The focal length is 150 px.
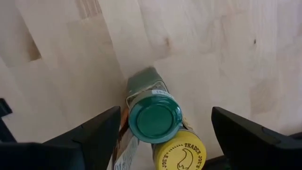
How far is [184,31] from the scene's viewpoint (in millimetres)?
210

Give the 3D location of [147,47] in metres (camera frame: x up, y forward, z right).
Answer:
(0.053, 0.210, -0.008)

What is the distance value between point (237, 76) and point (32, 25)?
0.293 m

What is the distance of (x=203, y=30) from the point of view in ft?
0.694

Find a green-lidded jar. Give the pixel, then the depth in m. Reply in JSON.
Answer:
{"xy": [154, 117], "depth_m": 0.122}

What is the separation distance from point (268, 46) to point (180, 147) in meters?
0.210

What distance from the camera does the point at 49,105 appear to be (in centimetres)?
21.9

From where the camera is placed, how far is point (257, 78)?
24.0cm

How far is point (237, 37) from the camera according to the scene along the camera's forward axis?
0.720 ft

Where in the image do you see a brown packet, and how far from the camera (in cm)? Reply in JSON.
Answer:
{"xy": [123, 141], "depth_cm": 14.7}

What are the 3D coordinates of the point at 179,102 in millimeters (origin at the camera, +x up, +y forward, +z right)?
(-27, 238, 42)

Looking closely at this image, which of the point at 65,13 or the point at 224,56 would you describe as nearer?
the point at 65,13

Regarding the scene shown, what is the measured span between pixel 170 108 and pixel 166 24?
0.427 feet

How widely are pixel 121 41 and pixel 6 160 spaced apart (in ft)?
0.608

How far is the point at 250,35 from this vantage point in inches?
8.66

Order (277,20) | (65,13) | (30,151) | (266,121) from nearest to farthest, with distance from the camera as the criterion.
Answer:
1. (30,151)
2. (65,13)
3. (277,20)
4. (266,121)

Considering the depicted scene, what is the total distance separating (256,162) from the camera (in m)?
0.066

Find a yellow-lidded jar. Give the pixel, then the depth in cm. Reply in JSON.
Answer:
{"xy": [179, 151], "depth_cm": 13.3}

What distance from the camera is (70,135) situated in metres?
0.064

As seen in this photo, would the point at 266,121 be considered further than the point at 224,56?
Yes
